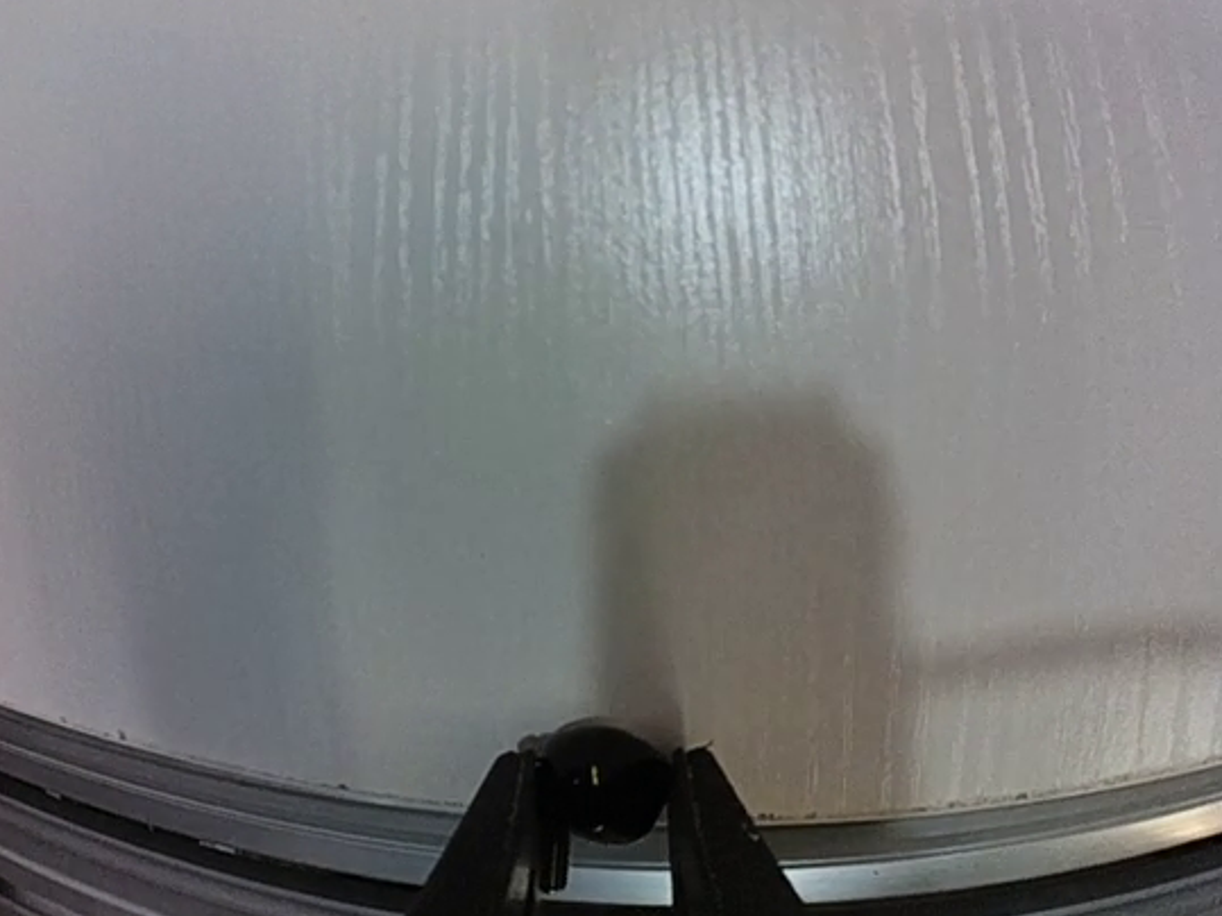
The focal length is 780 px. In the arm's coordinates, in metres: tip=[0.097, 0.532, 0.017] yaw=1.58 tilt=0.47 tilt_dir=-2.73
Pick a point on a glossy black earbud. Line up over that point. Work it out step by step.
Glossy black earbud: pixel (601, 778)
Going straight down, the gripper lands at: (602, 784)
Offset right in the image: about 0.001 m
Offset up in the image: about 0.005 m
Image right, in the arm's axes = (cos(yaw), sin(yaw)) = (cos(1.58), sin(1.58)) = (-0.009, 1.000)
Image up, in the arm's axes = (-sin(yaw), cos(yaw)) = (-1.000, -0.009)
Move = offset right * image right + offset up * image up = 0.001 * (-0.009, 1.000) + 0.005 * (-1.000, -0.009) = (-0.005, 0.001) m
Goal = tip + move = (0.097, 0.532) + (-0.005, 0.001) = (0.092, 0.533) m
Length of the move = sqrt((-0.005)^2 + 0.001^2) = 0.005 m
Lined up before the move (within 0.02 m)? 0.005 < 0.02, so yes
